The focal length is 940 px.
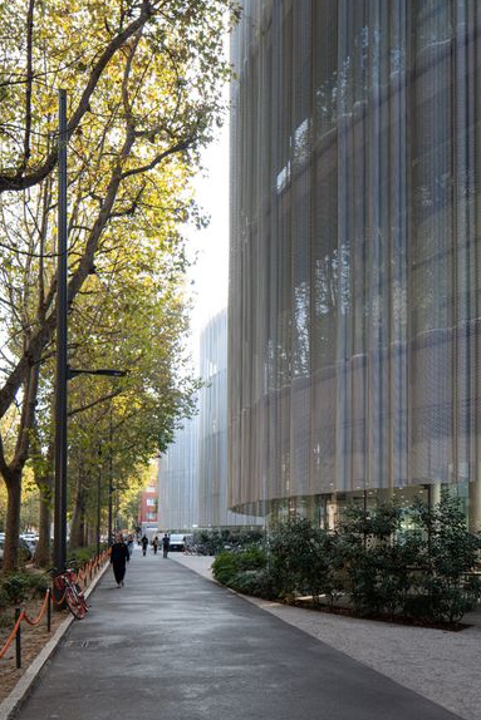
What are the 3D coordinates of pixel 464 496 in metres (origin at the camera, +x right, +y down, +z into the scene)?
(4.98, 3.03, 20.76)

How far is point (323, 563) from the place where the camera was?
63.9 ft

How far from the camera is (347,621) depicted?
1729 cm

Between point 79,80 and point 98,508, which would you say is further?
point 98,508

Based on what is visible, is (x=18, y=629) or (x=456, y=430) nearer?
(x=18, y=629)

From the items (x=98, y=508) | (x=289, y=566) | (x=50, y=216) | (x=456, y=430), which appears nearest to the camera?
(x=456, y=430)

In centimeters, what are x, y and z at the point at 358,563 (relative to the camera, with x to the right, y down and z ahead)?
(218, 377, 1728)

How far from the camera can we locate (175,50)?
795 inches

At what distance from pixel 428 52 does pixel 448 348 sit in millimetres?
6018

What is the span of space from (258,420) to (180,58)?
12.3 metres

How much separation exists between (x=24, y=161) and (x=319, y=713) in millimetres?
9321

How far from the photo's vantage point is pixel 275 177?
26.8 m

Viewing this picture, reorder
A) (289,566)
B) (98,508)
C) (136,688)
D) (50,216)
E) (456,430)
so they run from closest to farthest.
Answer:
(136,688)
(456,430)
(289,566)
(50,216)
(98,508)

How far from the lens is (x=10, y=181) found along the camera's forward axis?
46.9 ft

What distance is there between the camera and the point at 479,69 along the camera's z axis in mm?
17149

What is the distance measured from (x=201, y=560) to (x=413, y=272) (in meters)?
37.6

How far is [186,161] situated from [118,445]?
29103mm

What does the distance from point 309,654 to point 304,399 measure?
11053 millimetres

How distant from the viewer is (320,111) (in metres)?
23.1

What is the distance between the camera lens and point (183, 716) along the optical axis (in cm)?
864

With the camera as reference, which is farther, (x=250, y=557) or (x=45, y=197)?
(x=250, y=557)

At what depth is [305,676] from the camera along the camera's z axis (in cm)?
1092

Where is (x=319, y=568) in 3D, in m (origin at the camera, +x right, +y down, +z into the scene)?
(1.66, 4.39, 19.65)
